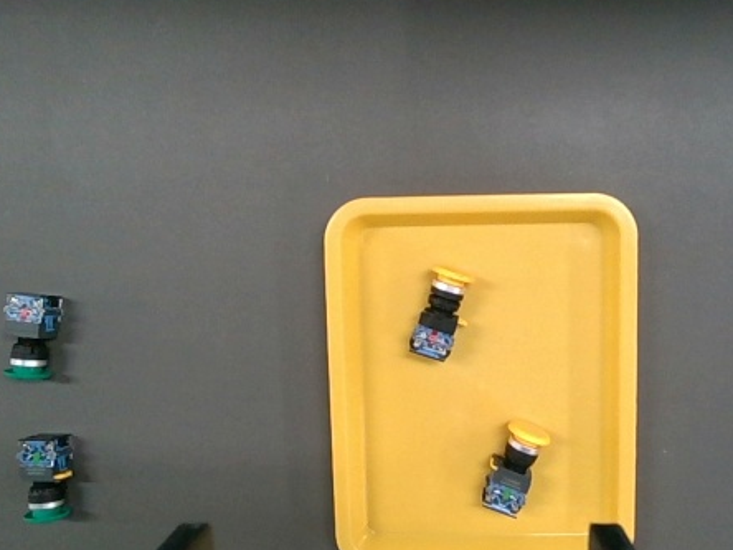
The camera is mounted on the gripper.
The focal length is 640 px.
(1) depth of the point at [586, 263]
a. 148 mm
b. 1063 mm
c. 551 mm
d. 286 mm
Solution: c
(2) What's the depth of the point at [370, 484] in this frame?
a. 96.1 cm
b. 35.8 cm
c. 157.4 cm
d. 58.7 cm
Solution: d
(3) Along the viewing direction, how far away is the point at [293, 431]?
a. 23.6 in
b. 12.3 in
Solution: a
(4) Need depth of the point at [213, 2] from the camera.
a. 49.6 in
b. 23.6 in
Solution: b
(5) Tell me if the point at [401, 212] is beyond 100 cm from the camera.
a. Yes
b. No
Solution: b
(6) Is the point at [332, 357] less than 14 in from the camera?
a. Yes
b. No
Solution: b
